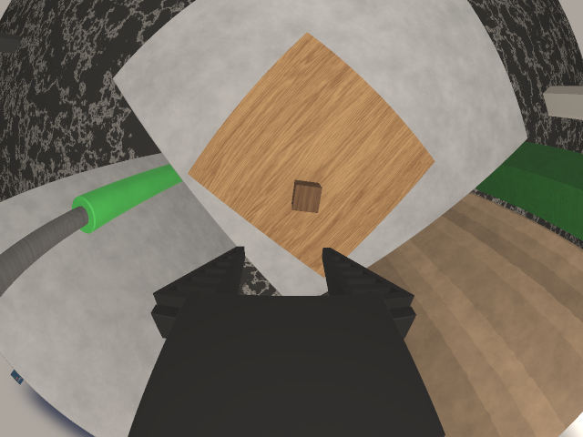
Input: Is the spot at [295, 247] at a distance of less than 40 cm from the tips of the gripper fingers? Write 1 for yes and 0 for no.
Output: 1
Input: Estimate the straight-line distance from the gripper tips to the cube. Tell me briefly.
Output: It measures 22.7 cm.
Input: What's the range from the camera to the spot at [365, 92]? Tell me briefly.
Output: Roughly 32.9 cm.
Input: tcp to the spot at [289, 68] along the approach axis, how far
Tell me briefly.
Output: 27.0 cm from the fingertips.
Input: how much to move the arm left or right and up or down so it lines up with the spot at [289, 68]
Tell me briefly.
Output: Shift 0.9 cm to the right and 16.9 cm up.
